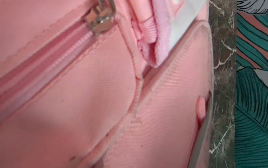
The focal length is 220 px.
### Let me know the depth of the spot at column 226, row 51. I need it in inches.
21.3

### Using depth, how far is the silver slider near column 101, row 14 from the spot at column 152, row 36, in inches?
1.5

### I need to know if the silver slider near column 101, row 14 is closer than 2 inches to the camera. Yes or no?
no

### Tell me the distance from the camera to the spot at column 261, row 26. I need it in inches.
25.4

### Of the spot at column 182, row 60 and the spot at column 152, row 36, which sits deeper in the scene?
spot at column 182, row 60

